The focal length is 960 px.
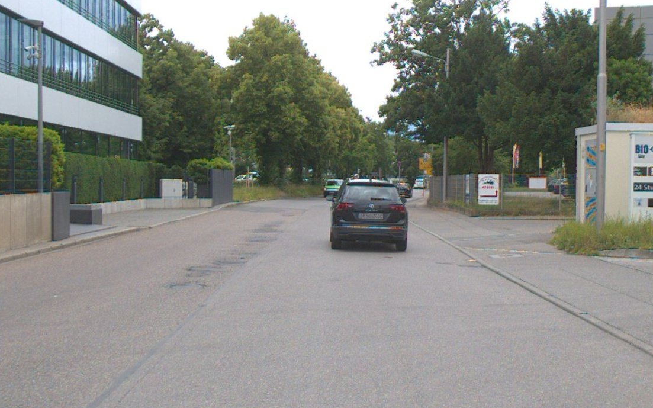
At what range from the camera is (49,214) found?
71.9 feet

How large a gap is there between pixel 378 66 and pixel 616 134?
39.7 meters

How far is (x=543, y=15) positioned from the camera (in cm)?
4328

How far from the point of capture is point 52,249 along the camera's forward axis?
20.4m

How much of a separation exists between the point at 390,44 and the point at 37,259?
45.3m

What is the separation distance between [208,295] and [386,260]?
7.15m

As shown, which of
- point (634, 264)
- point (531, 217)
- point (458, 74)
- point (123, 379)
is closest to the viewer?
point (123, 379)

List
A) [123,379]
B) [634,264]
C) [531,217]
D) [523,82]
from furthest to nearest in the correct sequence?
[523,82] → [531,217] → [634,264] → [123,379]

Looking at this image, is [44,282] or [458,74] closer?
[44,282]

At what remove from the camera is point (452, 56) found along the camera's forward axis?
52109 mm

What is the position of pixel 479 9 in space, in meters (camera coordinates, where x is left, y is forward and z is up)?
(-10.17, 63.09, 12.30)

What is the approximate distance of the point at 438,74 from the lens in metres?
51.6

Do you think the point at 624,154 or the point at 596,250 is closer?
the point at 596,250

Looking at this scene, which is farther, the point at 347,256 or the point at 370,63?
the point at 370,63

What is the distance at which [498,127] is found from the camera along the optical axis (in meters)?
42.3

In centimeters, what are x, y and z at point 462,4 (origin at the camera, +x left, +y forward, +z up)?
(-871, 6066, 1218)

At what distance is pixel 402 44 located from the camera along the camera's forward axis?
63.9 metres

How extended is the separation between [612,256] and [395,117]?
45176mm

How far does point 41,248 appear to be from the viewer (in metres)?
20.0

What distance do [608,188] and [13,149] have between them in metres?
14.2

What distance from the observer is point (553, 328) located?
34.9 ft

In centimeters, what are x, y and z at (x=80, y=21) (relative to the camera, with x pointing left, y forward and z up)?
(1104, 4341, 784)

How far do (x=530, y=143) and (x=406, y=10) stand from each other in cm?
2601
